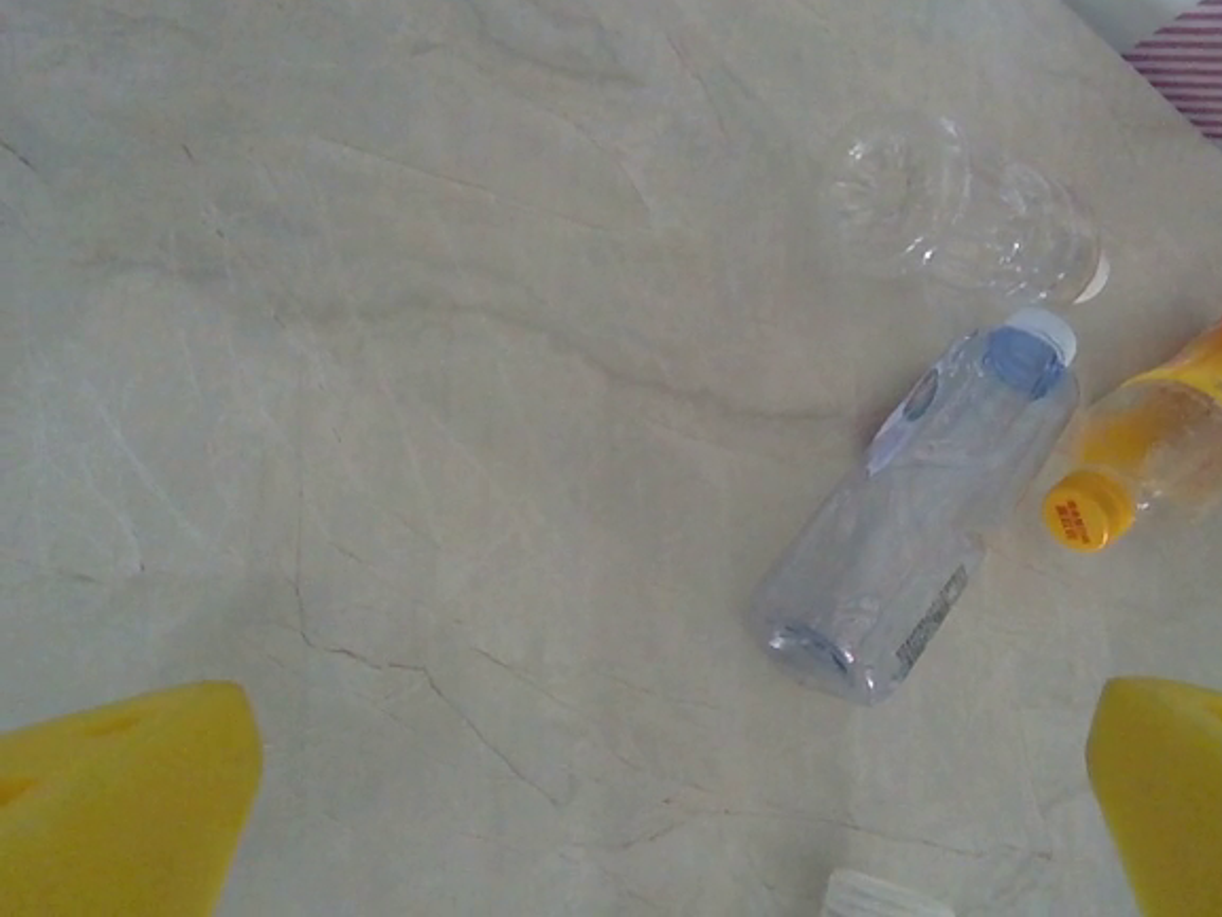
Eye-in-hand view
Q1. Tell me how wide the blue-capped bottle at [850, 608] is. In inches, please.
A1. 2.0 inches

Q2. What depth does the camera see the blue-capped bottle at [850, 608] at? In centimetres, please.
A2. 26.0 centimetres

